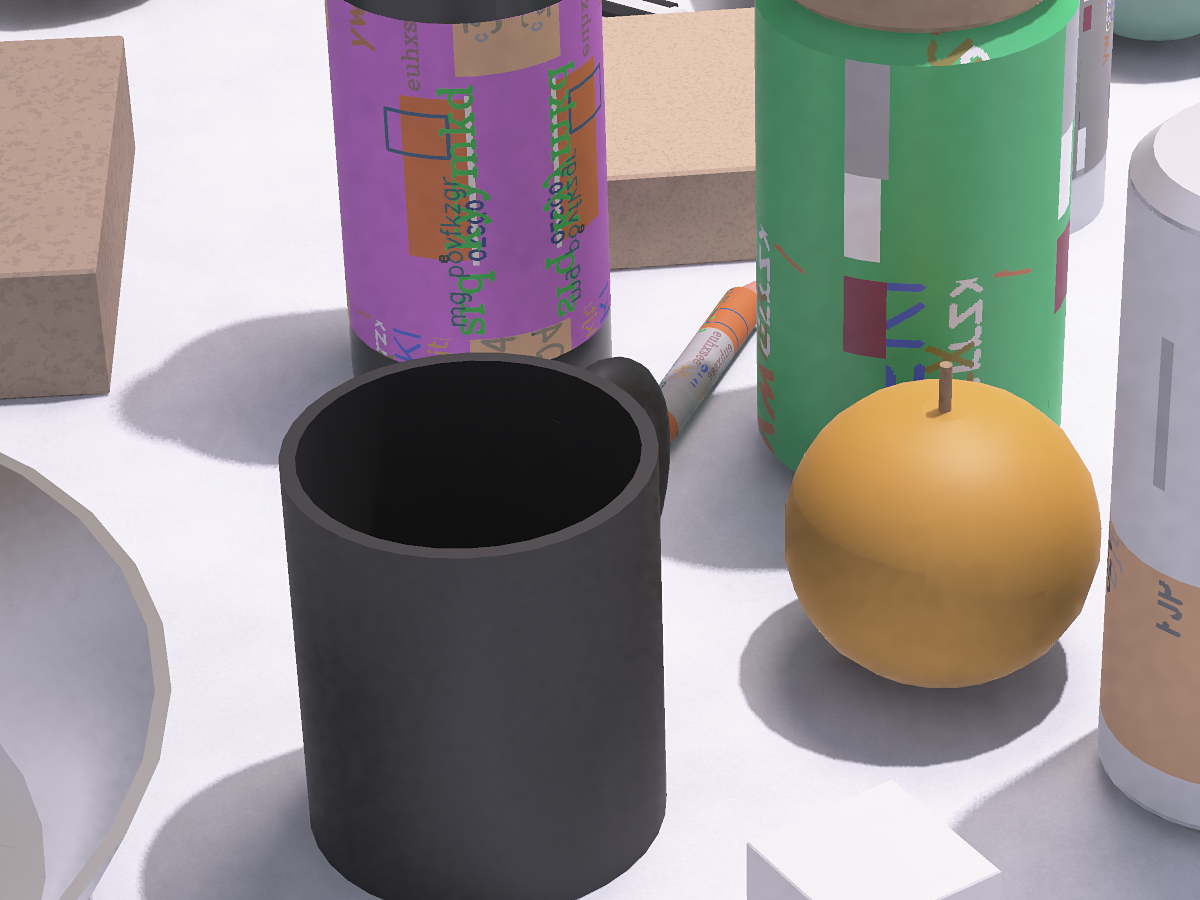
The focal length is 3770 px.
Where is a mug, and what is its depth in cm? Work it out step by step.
Location: (483, 653)
Endpoints: (293, 626), (662, 626)
Apparent size = 662 - 293 = 369 px
True size ≈ 6.7 cm
Distance = focal length · true size / apparent size = 3770 · 6.7 / 369 = 68.5 cm
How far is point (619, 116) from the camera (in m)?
0.90
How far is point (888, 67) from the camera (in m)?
0.74
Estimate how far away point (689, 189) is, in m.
0.88
